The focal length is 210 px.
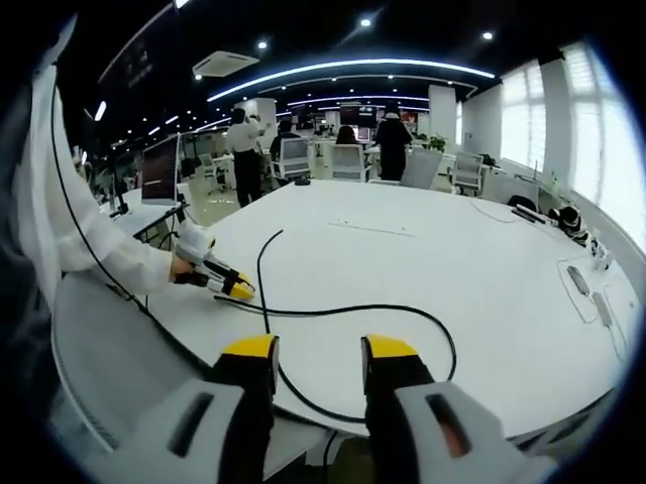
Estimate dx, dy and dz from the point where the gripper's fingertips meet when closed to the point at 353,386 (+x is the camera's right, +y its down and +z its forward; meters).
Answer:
(0.039, 0.143, 0.125)

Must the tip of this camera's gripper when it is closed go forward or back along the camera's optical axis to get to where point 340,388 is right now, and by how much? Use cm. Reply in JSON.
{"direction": "forward", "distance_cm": 12.3}

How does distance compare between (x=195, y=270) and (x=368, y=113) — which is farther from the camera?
(x=368, y=113)

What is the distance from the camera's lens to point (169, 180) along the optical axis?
56.7cm

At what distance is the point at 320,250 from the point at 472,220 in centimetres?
64.1

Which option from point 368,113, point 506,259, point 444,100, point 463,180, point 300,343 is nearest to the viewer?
point 300,343

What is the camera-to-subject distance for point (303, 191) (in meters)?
1.114

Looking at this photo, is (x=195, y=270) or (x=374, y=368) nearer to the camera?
(x=374, y=368)

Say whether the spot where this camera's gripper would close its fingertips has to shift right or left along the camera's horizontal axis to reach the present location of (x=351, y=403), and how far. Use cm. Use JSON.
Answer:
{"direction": "right", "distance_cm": 3.5}

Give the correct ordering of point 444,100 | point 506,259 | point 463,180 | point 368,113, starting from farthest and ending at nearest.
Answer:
1. point 444,100
2. point 368,113
3. point 463,180
4. point 506,259

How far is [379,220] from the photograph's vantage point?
2.405 feet

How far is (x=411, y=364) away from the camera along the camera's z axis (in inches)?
3.00

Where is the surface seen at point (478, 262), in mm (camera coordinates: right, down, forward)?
(432, 54, 473)

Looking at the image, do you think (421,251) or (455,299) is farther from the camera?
(421,251)

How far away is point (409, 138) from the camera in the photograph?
2246mm

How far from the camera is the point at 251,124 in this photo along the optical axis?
2.346 m

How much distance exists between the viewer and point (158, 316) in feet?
1.183

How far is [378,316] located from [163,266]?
0.413 metres

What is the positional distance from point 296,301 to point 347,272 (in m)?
0.142

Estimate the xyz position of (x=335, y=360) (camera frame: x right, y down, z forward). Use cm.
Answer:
(1.9, 18.2, 29.3)

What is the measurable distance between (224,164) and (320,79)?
10.461 ft

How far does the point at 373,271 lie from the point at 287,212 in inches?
19.35

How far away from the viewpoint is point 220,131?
4.809m

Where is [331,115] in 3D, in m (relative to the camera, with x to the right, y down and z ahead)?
(0.233, -3.587, 5.198)

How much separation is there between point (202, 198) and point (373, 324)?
15.895ft

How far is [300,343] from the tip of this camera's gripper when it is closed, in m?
0.230

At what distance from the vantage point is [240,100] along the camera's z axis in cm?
501.8
